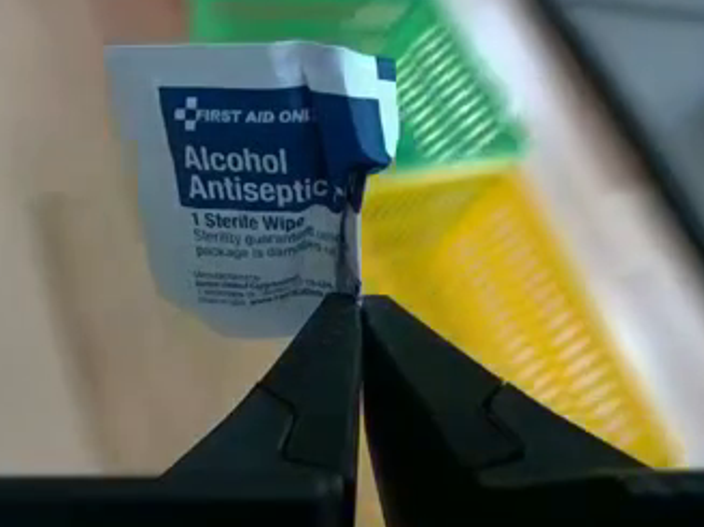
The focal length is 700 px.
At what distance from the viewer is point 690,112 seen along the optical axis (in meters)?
2.515

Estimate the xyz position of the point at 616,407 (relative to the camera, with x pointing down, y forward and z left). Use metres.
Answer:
(0.061, 0.314, -0.113)

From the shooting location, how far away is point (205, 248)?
0.349 ft

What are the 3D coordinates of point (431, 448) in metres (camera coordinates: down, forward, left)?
(0.018, 0.071, -0.008)

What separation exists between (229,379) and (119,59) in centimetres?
20.2

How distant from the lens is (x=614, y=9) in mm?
2626

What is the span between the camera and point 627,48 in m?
2.523

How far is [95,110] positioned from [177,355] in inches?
4.66

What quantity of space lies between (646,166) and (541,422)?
47.7 centimetres

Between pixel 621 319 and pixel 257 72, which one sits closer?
pixel 257 72

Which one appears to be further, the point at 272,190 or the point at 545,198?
the point at 545,198

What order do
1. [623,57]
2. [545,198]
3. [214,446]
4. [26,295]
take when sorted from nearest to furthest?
[214,446] < [26,295] < [545,198] < [623,57]

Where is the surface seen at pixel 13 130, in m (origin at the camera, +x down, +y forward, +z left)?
(-0.055, 0.279, 0.141)

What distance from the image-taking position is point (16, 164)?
10.75 inches

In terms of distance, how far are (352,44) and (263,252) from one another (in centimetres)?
29.9

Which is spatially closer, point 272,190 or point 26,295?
point 272,190

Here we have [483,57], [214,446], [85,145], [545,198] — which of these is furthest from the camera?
[483,57]

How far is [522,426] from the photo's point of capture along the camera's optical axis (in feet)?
0.222

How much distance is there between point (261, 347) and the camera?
293 mm

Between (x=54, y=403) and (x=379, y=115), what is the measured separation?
191 millimetres

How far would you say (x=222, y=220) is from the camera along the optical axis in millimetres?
104

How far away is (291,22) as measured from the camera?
34.2 cm
